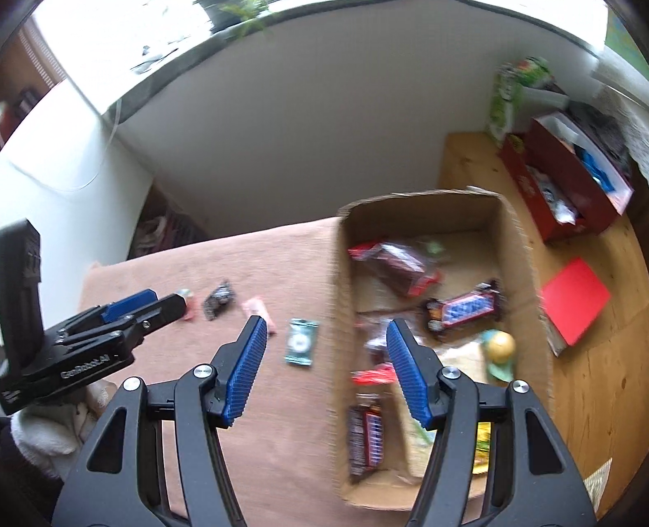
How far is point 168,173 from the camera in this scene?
2.305ft

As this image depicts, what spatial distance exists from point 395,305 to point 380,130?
58.9cm

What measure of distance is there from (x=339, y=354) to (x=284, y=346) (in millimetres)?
84

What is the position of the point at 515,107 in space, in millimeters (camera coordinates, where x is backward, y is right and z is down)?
(-414, 488, -393)

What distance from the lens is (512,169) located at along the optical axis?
510 mm

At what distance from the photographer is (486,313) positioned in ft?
0.637

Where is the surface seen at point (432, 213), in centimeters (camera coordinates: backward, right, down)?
(-23.3, 10.7, -4.9)

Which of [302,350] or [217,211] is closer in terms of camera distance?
[302,350]

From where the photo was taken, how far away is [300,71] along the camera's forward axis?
464 mm

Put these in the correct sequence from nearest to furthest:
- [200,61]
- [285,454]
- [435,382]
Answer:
[435,382], [285,454], [200,61]

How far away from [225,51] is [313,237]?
1.620 ft

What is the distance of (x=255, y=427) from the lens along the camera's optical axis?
0.222 metres

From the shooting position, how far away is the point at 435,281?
231 millimetres

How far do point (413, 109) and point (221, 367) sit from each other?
72.6 cm

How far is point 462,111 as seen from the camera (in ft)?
1.829

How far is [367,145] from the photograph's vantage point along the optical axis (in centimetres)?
69.3

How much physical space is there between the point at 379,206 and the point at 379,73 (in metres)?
0.477

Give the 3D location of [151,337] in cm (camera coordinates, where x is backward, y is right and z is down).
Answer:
(-29.6, -25.0, 10.9)

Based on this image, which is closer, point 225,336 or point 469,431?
point 469,431

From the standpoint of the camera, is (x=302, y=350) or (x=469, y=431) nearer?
(x=469, y=431)

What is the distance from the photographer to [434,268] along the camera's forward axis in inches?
8.78

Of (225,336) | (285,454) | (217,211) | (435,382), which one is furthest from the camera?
(217,211)

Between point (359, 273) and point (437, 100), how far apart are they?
592mm
